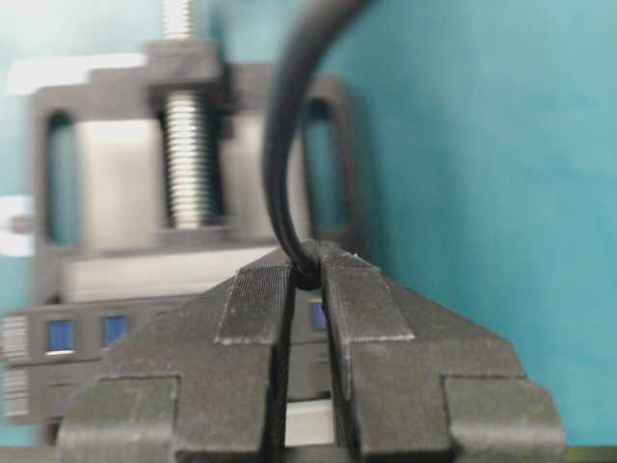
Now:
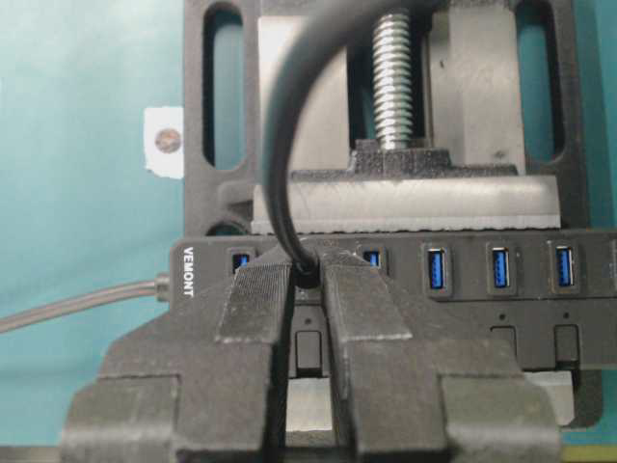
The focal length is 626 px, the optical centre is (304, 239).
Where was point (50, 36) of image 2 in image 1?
out of view
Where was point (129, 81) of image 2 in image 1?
out of view
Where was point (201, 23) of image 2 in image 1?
[40, 127]
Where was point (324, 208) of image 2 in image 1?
[133, 278]
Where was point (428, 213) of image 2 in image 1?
[217, 278]
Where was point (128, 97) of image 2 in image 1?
out of view
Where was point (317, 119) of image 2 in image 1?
[135, 204]
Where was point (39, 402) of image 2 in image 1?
out of view
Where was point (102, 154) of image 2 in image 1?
out of view
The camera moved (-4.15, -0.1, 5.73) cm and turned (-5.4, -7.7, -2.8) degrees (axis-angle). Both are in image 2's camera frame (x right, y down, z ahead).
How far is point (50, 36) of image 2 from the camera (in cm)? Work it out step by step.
Match in image 1: out of view, so can't triangulate
Depth by eye ≈ 26.6 cm
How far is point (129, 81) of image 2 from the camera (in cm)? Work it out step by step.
Match in image 1: out of view, so can't triangulate
Depth by eye ≈ 26.4 cm
